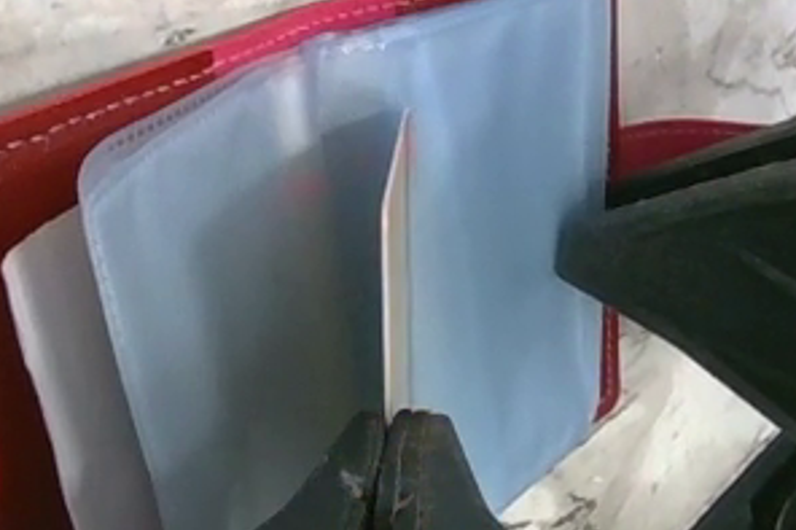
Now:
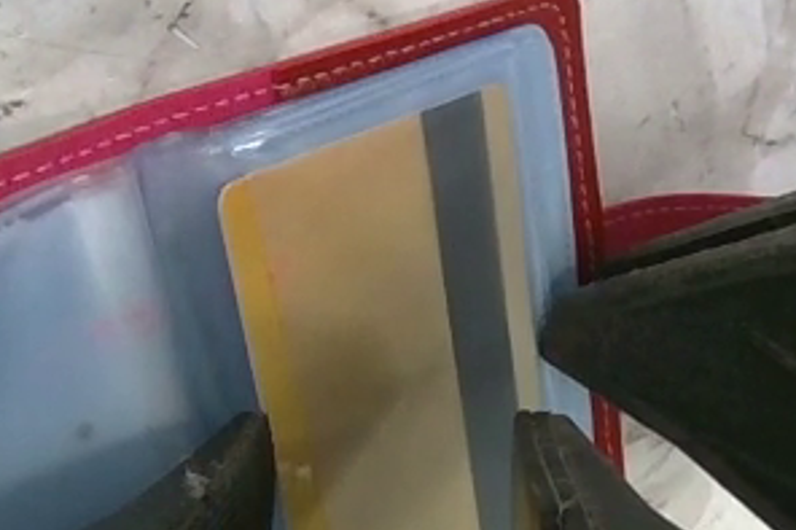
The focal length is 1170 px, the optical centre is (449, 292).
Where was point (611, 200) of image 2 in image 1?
[625, 122]
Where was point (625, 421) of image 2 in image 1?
[626, 324]
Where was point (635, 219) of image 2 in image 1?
[645, 139]
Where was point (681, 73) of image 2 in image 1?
[665, 23]
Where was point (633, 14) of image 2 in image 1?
out of view
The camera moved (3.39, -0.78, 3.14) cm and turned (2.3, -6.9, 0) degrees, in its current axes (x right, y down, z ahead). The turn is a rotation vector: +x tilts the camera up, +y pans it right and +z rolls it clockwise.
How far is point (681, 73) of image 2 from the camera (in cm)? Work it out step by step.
In image 1: (665, 23)
Lens distortion: small
Corrected for the turn = (665, 23) rotated by (-2.3, 6.9, 0) degrees = (812, 65)
Shift in x = 812 - 681 = 131 px
Pixels from centre = 812 - 449 = 363 px
Depth = (focal length * move right - pixels from centre * move ahead) / shift = (1170 * 3.39 - 363 * 3.14) / 131 = (3966.3 - 1139.82) / 131 = 2826.48 / 131 = 21.6 cm
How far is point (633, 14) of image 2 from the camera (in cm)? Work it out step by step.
In image 1: out of view, so can't triangulate
Estimated depth: about 20.4 cm
